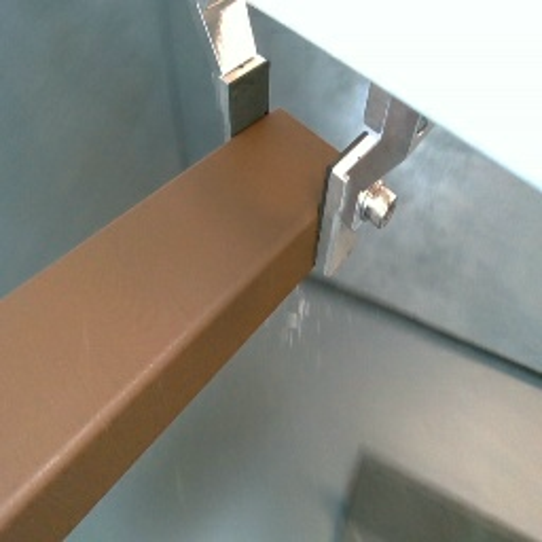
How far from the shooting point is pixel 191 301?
0.350 ft

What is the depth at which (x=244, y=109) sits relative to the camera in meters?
0.15

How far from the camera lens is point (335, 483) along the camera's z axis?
244 mm

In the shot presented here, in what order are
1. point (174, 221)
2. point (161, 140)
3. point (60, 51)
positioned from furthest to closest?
point (161, 140)
point (60, 51)
point (174, 221)

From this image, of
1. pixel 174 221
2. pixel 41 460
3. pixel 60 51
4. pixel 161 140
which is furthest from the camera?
pixel 161 140

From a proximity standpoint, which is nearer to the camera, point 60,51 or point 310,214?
point 310,214

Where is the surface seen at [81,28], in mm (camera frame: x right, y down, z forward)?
(-166, -166, 296)

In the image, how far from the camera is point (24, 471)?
0.08 m

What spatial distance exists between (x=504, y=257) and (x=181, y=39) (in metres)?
0.36

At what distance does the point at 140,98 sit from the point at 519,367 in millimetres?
402

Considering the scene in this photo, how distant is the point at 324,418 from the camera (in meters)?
0.27

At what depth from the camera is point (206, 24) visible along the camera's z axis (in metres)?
0.13

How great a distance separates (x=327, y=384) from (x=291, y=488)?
0.07m

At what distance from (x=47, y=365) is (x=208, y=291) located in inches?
1.94

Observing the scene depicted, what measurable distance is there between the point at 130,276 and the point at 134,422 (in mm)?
36

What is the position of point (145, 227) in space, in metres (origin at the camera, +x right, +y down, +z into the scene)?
(-0.044, -0.013, 0.123)

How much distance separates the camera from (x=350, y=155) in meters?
0.11

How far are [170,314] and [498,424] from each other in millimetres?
288

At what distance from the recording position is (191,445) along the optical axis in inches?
10.01

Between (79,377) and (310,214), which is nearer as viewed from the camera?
(79,377)

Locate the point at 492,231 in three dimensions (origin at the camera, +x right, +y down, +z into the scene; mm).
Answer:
(199, -27, 287)

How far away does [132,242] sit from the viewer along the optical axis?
119 millimetres

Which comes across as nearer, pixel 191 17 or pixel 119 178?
pixel 119 178
